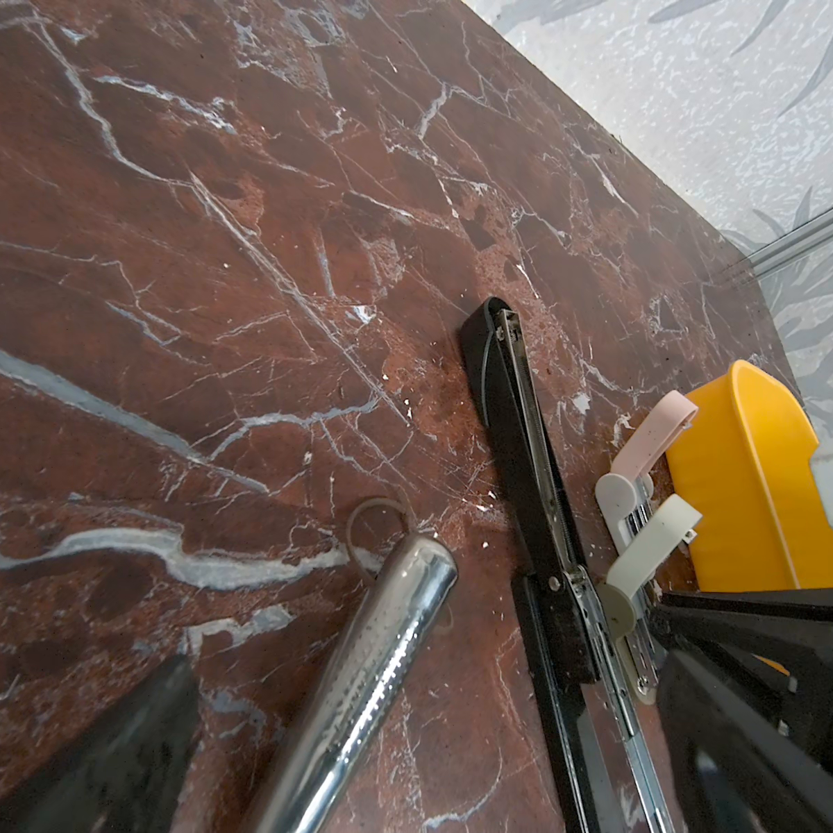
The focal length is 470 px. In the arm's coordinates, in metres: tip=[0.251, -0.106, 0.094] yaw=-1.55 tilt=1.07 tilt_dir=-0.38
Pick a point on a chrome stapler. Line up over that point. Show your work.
Chrome stapler: pixel (548, 503)
Going straight down, the gripper lands at: (268, 681)
Offset right in the picture ≈ 0.121 m
Offset up in the picture ≈ 0.072 m
Picture right, in the arm's axes = (cos(yaw), sin(yaw)) = (cos(-1.55), sin(-1.55)) = (0.021, -1.000)
Picture up, in the arm's axes = (-sin(yaw), cos(yaw)) = (1.000, 0.021)
Move = offset right · picture right + offset up · picture up = 0.121 · (0.021, -1.000) + 0.072 · (1.000, 0.021) = (0.075, -0.119) m
New position = tip + move = (0.251, -0.106) + (0.075, -0.119) = (0.326, -0.225) m
Length of the move = √(0.075² + (-0.119)²) = 0.141 m
Already lined up (within 0.02 m)? 0.141 ≥ 0.02, so no
